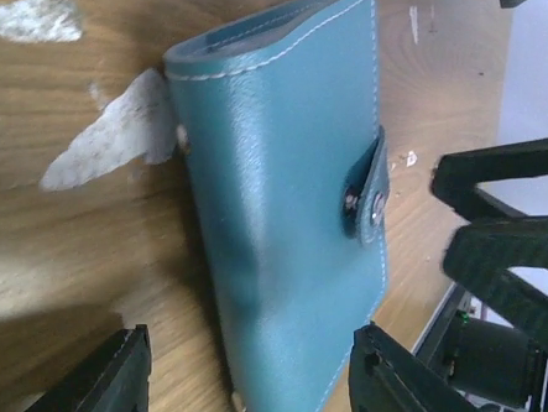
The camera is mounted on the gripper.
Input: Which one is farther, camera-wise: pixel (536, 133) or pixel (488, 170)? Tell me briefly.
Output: As for pixel (536, 133) and pixel (488, 170), the farther away is pixel (536, 133).
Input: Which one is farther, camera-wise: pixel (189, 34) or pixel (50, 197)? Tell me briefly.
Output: As for pixel (189, 34) and pixel (50, 197), the farther away is pixel (189, 34).
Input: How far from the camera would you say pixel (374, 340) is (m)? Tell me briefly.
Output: Looking through the camera, pixel (374, 340) is about 0.086 metres away.
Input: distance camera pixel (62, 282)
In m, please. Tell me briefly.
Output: The distance from the camera to pixel (62, 282) is 0.080 metres.
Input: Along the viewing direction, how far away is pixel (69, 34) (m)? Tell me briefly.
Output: Relative to the camera, pixel (69, 34) sits at a depth of 0.073 metres.
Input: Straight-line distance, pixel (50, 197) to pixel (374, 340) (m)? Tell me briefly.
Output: In the real scene, pixel (50, 197) and pixel (374, 340) are separated by 0.059 metres, point to point.
